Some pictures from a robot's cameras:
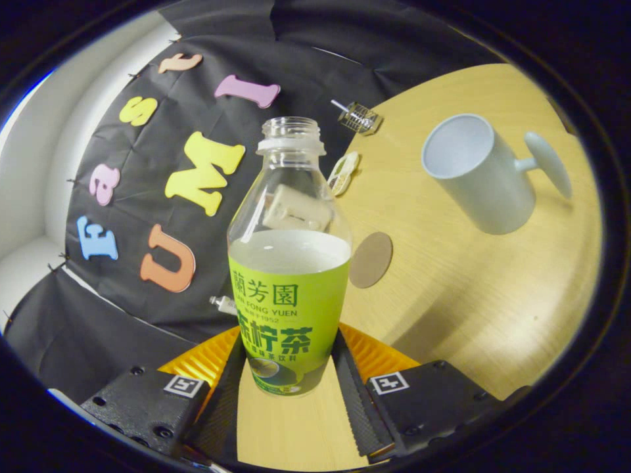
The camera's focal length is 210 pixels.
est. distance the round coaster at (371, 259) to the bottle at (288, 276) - 27.9 centimeters
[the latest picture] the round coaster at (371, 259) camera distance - 33.6 centimeters
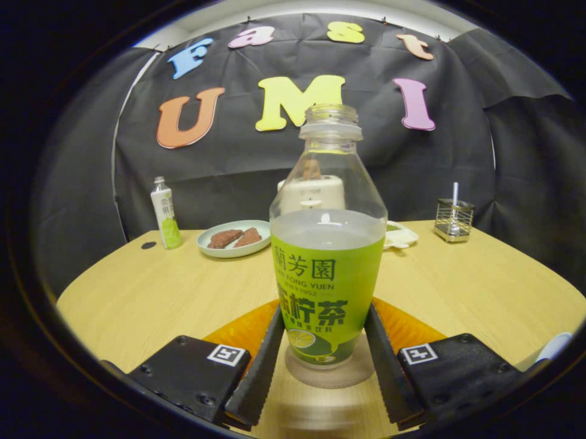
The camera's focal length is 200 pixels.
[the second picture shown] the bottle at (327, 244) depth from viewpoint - 7.7 centimeters
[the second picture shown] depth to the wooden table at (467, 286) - 19.5 centimeters
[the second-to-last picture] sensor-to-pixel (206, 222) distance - 80.8 centimeters
